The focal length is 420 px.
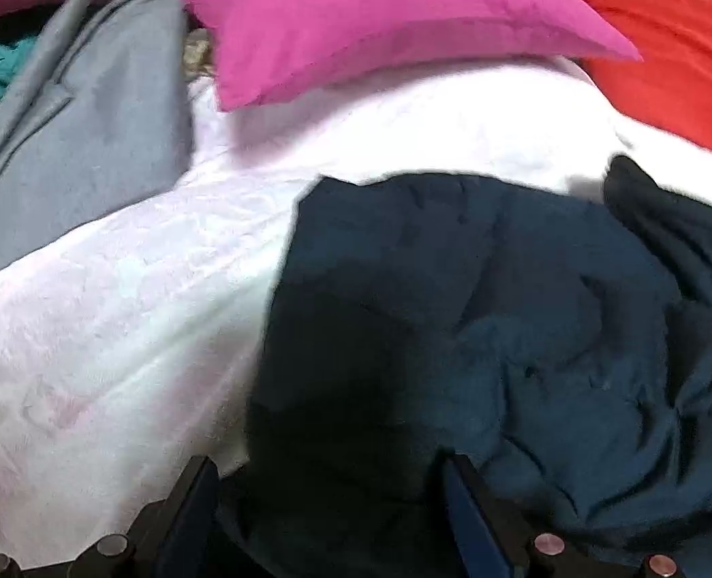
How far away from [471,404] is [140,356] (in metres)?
0.17

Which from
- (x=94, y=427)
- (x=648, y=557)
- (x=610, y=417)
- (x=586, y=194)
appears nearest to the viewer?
(x=648, y=557)

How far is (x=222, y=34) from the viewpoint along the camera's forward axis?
0.26 m

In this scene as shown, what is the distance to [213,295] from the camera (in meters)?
0.22

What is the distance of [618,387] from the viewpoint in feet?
0.40

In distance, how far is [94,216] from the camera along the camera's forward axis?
1.045 ft

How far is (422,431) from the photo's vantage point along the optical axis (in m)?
0.12

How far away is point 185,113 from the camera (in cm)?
37.0

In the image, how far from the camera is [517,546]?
0.224ft

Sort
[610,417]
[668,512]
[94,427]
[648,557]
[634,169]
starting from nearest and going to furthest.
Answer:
[648,557]
[668,512]
[610,417]
[94,427]
[634,169]

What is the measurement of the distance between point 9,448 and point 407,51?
0.38m

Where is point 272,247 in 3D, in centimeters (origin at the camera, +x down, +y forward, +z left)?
(-2.5, 24.1, 4.8)

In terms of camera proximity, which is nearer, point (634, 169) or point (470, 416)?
point (470, 416)

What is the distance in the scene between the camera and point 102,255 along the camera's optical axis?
0.28 meters

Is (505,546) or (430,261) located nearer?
(505,546)

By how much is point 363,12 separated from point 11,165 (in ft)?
1.15

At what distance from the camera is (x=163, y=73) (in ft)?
1.15

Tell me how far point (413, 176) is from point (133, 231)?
0.711 ft

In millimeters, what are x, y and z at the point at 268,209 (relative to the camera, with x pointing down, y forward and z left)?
(-59, 296, 62)

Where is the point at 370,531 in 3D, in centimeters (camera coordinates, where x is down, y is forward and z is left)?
(6.7, 10.2, -0.5)

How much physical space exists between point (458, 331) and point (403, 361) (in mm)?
23

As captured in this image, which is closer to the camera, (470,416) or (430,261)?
(470,416)

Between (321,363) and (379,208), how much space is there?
9.4 centimetres
